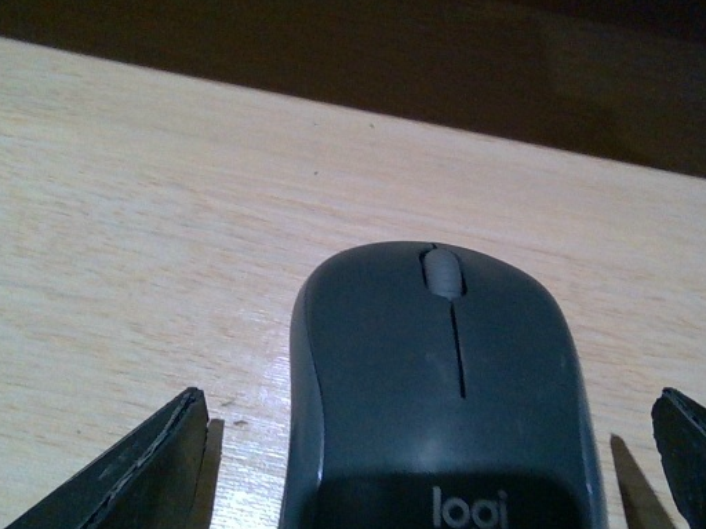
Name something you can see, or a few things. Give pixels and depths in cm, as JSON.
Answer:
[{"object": "dark grey mouse", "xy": [443, 419], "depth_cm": 8.6}]

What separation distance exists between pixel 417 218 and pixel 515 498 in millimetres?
85

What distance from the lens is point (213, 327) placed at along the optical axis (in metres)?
0.128

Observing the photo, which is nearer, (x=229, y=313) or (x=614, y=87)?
(x=229, y=313)

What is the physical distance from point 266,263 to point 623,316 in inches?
3.61

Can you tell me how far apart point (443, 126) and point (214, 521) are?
127 millimetres

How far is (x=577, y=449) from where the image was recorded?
0.086 metres

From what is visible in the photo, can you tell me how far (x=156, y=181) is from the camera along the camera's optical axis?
0.496 ft

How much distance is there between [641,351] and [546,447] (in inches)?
2.43

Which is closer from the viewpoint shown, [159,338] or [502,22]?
[159,338]

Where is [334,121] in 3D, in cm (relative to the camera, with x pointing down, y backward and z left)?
(-4.3, -16.9, 0.5)

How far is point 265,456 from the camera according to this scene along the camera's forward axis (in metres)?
0.112

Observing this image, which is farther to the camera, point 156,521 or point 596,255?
point 596,255

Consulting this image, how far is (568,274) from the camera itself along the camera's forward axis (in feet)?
0.469

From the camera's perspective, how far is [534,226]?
151 mm

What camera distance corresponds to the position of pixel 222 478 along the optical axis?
109 millimetres

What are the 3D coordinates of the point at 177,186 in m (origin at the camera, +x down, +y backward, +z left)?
(-0.021, -0.150, 0.047)

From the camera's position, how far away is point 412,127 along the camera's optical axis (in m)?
0.170
